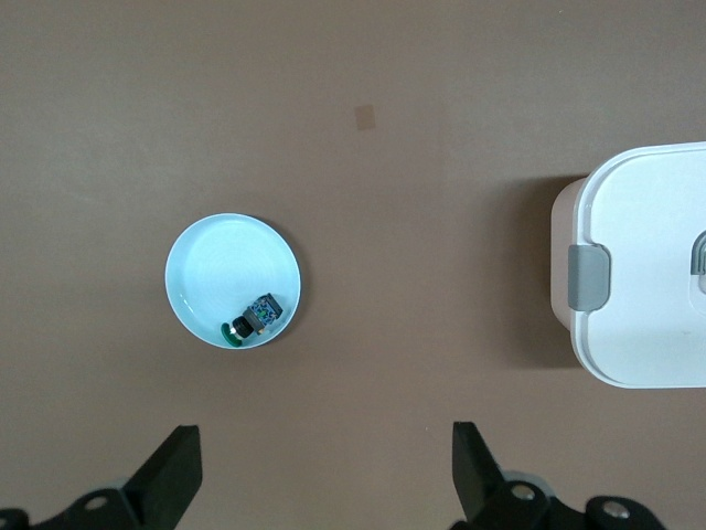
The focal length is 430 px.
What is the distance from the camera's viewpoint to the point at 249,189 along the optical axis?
566 mm

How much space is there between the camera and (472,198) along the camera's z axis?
0.550m

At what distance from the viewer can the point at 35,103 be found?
0.566 m

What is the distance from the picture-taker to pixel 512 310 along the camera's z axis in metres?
0.570

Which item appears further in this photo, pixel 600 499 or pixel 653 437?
pixel 653 437

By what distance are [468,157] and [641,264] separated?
23.4 cm

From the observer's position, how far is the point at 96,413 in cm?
63.5

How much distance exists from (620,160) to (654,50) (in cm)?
22.7

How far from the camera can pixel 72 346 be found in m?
0.620

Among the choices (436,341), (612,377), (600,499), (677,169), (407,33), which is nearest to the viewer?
(600,499)

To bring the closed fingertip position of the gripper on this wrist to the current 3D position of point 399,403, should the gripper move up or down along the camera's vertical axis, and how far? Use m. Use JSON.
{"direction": "down", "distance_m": 0.126}

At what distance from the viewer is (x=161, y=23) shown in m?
0.539

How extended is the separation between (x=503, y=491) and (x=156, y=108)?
1.979ft

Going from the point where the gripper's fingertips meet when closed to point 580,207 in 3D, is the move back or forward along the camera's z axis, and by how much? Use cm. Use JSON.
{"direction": "forward", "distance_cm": 24.0}

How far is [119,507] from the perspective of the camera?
101 millimetres

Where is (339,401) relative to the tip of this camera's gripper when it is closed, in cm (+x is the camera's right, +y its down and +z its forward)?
(-1.4, 12.5, 44.3)

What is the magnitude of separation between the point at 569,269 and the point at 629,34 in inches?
12.58

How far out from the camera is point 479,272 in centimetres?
56.5

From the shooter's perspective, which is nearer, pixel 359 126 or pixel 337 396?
pixel 359 126

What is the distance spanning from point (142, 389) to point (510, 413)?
0.530 meters

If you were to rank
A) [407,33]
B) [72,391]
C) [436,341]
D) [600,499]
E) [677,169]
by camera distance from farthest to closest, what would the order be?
1. [72,391]
2. [436,341]
3. [407,33]
4. [677,169]
5. [600,499]

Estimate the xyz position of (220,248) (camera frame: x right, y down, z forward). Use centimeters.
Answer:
(-18.5, -2.8, 57.9)

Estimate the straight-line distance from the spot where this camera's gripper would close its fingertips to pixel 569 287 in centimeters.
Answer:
33.6

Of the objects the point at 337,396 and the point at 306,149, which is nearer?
the point at 306,149

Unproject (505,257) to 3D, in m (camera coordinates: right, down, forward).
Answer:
(0.196, -0.016, 0.560)

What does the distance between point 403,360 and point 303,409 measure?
16.0 cm

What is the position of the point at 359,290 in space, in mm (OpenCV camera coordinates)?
(4, 29, 579)
